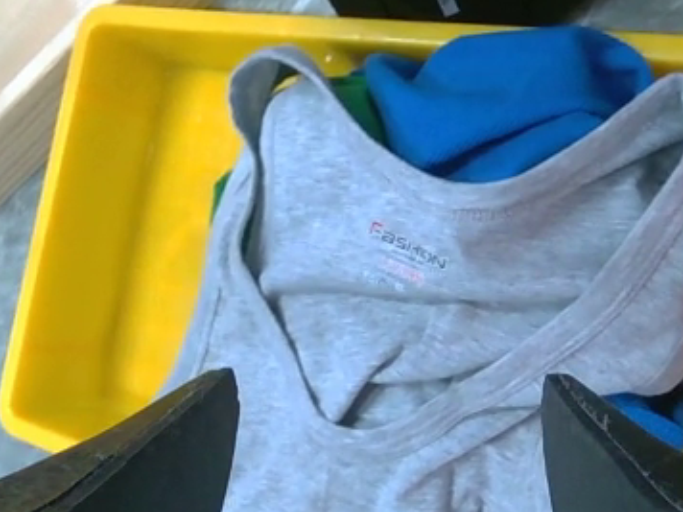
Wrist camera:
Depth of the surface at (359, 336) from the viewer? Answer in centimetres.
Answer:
31.6 cm
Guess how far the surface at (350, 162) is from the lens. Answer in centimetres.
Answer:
29.8 cm
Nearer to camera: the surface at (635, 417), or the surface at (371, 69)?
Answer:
The surface at (635, 417)
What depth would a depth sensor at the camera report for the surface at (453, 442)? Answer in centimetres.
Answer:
28.8 cm
